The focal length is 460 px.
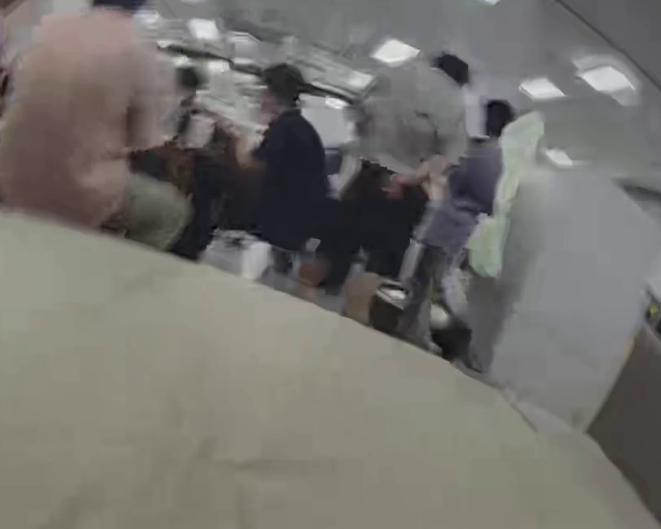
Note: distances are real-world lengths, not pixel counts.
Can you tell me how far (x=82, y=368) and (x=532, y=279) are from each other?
10.928 feet

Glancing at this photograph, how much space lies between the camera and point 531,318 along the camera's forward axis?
326.6cm

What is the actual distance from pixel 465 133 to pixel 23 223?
1.999 m

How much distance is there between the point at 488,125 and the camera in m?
2.546

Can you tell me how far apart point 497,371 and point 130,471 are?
11.228 feet

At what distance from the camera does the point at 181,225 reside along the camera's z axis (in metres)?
1.663

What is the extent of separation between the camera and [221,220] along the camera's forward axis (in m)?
2.078

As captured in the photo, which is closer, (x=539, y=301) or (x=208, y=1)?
(x=539, y=301)

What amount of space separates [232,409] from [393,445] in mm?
202

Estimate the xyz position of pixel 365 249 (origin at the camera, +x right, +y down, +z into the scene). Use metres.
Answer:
(0.175, -0.075, 2.340)

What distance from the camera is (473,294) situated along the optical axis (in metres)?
3.963

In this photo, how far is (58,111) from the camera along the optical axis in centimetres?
113.3

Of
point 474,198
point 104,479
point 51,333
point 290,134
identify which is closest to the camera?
point 104,479

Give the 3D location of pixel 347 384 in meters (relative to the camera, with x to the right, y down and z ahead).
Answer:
(0.026, 0.155, 0.606)

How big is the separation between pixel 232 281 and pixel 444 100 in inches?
67.39

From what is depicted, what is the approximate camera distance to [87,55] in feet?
3.742

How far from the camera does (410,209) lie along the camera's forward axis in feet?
7.516

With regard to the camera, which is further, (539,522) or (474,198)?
(474,198)

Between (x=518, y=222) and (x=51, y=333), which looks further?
(x=518, y=222)

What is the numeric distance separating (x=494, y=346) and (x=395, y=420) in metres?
3.025

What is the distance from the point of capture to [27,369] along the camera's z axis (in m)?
0.310

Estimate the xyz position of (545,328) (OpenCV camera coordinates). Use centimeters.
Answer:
(159.8, 34.8, 326.5)

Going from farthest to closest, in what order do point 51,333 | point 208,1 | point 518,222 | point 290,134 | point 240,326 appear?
point 208,1 > point 518,222 > point 290,134 > point 240,326 > point 51,333
